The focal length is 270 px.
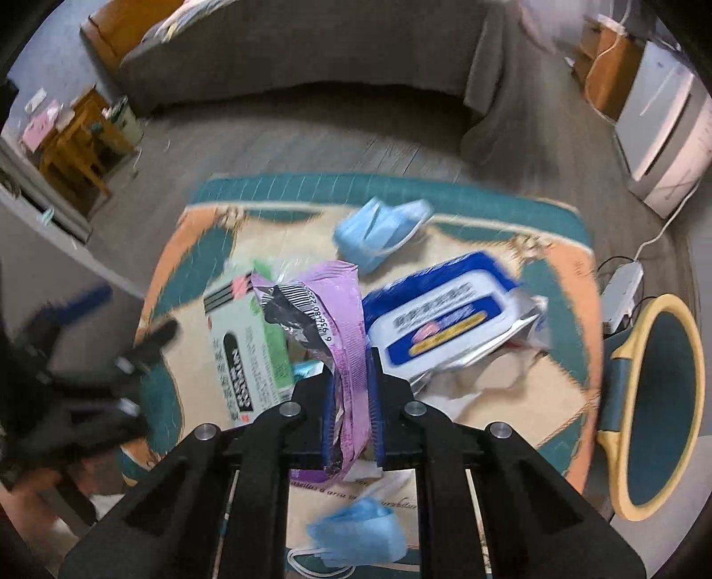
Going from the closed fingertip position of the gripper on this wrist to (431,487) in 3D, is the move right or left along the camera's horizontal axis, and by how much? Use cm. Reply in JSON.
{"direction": "right", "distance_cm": 1.7}

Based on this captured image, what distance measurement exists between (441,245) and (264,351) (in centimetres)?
18.1

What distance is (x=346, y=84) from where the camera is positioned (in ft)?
2.621

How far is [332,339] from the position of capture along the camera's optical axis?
105mm

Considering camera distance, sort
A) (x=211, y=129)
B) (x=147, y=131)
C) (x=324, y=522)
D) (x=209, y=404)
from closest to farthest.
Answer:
(x=324, y=522) < (x=209, y=404) < (x=211, y=129) < (x=147, y=131)

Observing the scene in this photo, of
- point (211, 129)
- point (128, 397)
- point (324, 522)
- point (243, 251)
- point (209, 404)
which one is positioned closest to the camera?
point (128, 397)

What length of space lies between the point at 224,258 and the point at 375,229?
0.170 m

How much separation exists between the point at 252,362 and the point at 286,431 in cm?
12.2

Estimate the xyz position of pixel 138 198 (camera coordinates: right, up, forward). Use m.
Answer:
(-0.802, 0.348, 0.749)

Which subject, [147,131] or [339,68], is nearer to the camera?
[339,68]

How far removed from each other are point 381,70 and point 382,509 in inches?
31.10

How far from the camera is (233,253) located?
281mm

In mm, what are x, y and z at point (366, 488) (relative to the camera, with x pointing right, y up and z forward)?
(11, -157, 177)

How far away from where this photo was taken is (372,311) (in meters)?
0.208

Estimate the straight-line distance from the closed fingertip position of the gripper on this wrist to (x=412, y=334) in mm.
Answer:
61

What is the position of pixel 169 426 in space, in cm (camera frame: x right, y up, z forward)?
(-19.3, -14.2, 21.5)

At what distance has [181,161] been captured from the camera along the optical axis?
0.771 m

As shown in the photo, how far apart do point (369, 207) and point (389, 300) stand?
8.9 cm

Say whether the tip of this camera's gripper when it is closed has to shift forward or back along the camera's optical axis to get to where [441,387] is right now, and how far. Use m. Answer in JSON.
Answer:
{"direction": "forward", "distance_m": 0.042}

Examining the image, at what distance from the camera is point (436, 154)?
0.608 meters

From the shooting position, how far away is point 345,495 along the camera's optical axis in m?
0.179

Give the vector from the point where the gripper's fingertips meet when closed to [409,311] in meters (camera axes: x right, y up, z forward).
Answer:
(0.039, 0.022, 0.062)

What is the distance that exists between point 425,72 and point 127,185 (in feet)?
3.894

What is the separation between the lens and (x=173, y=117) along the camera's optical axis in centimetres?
97.4

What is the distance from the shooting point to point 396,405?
0.265 ft

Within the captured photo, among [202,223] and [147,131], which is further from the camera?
[147,131]

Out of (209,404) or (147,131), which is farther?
(147,131)
